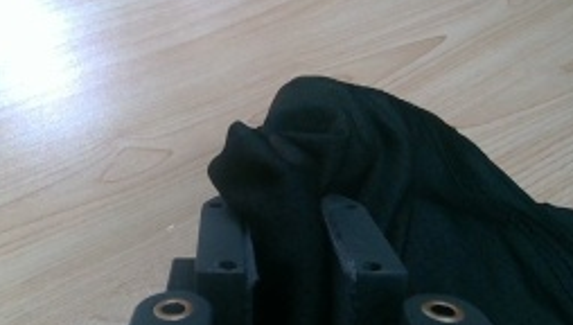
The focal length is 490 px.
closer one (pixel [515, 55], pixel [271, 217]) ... pixel [271, 217]
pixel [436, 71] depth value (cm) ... 26.0
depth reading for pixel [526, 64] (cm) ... 27.5
